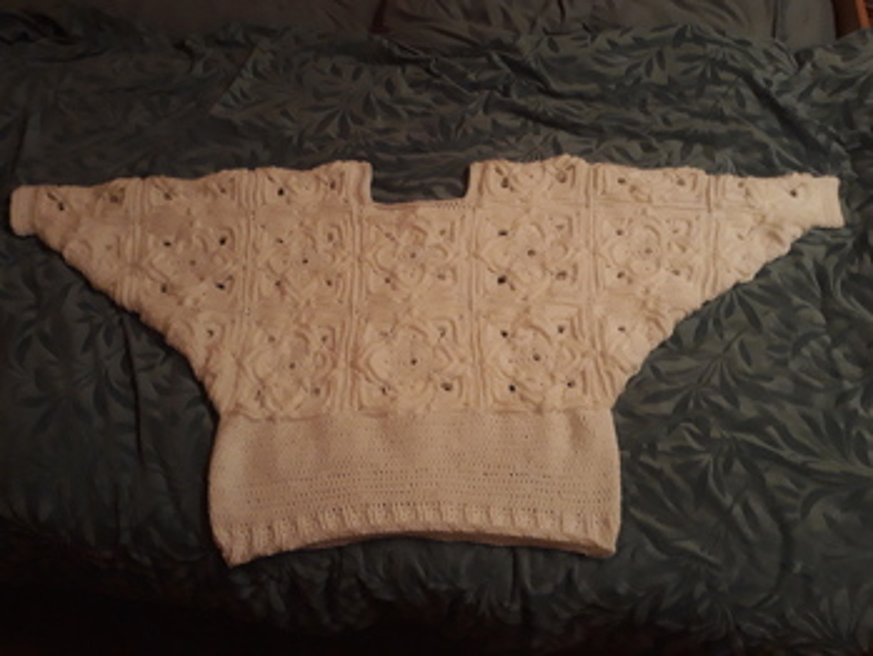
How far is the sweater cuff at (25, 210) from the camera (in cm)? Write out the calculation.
Edge pixels: (24, 185), (21, 235)
Physical span ≈ 8.3 cm
Apparent span = sqrt((24 - 21)^2 + (235 - 185)^2) = 50 px
Focal length ≈ 680 px
Depth = focal length * physical span / apparent span = 680 * 8.3 / 50 = 112.9 cm
